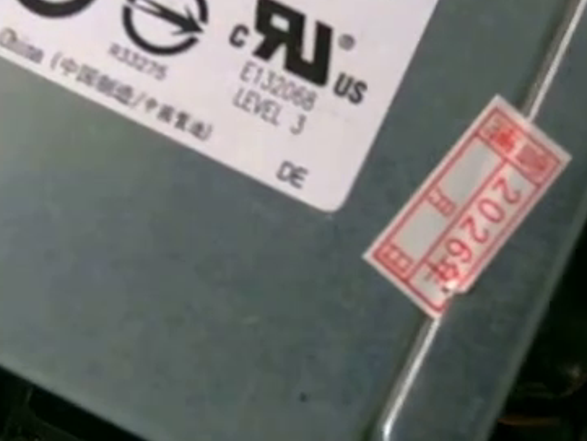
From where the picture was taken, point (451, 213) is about 4.6 cm away.
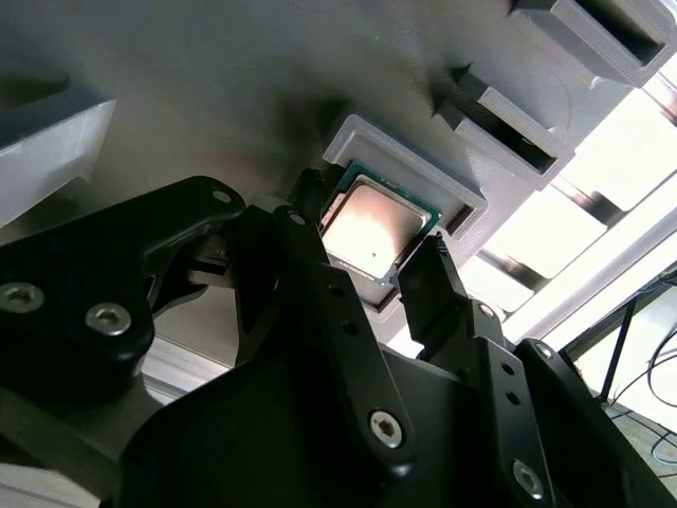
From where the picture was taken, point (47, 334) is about 5.9 cm away.
